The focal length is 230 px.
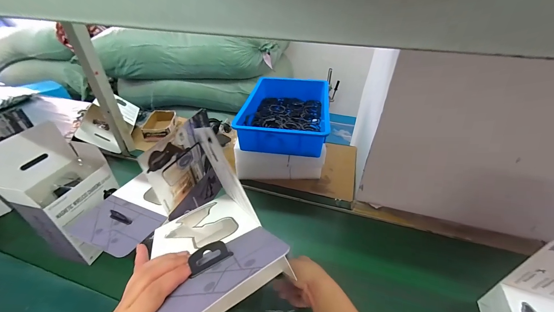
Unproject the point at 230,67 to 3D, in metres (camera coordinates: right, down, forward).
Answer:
(-0.324, -0.610, 1.620)

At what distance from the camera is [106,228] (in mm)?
440

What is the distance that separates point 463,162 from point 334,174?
42.0 centimetres

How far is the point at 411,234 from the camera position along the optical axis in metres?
0.637

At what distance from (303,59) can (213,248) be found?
2430mm

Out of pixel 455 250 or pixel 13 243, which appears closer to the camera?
pixel 455 250

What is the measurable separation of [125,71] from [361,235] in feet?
6.897

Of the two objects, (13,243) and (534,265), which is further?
(13,243)

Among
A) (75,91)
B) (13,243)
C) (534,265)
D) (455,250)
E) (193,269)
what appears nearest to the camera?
(193,269)

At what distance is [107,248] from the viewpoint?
40.4 cm

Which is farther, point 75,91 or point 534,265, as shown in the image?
point 75,91

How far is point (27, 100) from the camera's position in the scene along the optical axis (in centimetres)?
136.4

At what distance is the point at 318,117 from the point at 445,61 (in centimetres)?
44.4

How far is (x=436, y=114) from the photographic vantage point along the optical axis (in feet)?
2.723

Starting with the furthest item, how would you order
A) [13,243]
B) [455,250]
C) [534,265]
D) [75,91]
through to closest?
[75,91], [13,243], [455,250], [534,265]

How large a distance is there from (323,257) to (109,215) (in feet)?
2.024

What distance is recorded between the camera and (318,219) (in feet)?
2.659

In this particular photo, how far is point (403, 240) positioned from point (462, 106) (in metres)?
0.475

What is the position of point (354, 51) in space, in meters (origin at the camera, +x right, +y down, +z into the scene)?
(0.756, -1.019, 2.280)

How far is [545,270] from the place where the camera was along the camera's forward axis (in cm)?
40.6

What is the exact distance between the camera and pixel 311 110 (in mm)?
899

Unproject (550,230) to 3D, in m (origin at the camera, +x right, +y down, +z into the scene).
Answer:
(0.739, 0.202, 0.634)

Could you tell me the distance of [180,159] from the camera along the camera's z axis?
0.475 metres
